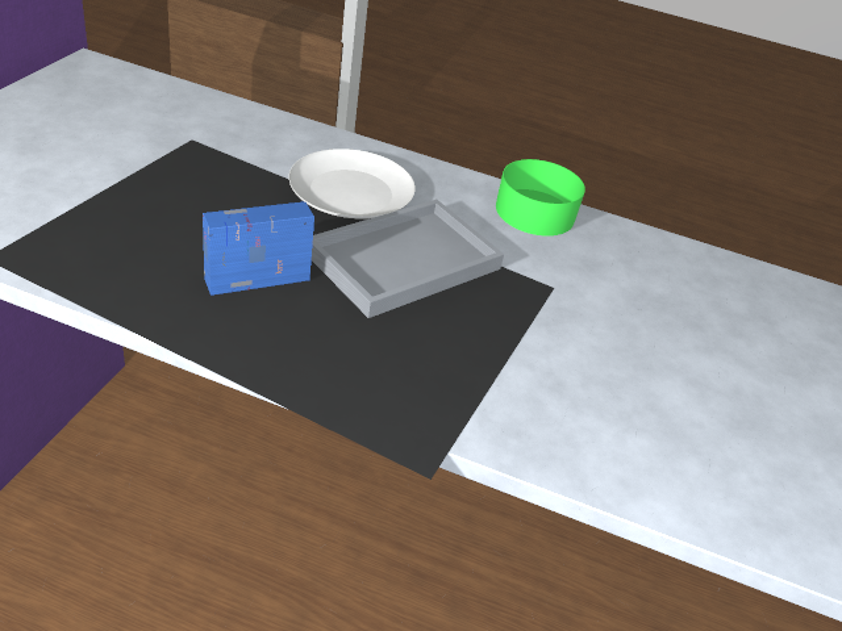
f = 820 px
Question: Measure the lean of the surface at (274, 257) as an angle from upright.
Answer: 0 degrees

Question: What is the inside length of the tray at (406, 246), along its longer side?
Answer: 0.223 m

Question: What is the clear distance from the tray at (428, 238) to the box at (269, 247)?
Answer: 0.019 m

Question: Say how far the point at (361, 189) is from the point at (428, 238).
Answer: 0.164 m

